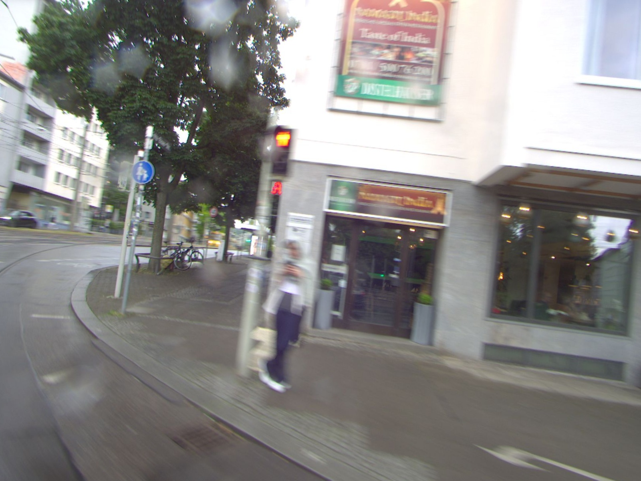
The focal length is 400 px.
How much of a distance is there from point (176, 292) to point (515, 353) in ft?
25.6

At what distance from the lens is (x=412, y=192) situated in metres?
7.49

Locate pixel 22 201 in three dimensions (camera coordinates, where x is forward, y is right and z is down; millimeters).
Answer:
(45939, -35214, -4432)

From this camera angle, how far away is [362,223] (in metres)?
7.97

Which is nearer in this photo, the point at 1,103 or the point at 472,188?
the point at 472,188

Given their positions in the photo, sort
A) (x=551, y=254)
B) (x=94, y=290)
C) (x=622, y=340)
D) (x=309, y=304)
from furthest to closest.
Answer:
(x=551, y=254) > (x=94, y=290) > (x=622, y=340) > (x=309, y=304)

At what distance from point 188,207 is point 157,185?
313cm

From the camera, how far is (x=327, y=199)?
24.9 ft

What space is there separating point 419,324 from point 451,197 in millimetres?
2368

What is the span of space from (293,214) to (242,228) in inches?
949

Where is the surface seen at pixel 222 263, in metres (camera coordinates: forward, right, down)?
(22.24, -5.56, 1.28)

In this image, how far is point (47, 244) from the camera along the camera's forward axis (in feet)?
63.9

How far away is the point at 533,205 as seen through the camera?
24.2 feet

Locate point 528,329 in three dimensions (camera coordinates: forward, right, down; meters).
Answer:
(7.22, 3.76, 1.56)

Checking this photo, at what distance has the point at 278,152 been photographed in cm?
462

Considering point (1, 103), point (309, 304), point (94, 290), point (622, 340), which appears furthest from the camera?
point (1, 103)

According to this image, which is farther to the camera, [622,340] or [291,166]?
[622,340]

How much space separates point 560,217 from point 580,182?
225 cm

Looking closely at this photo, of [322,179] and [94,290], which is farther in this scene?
[94,290]

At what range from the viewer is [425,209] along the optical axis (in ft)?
24.5

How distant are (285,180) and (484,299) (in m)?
4.67

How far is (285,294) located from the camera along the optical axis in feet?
14.4

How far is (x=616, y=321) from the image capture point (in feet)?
24.5
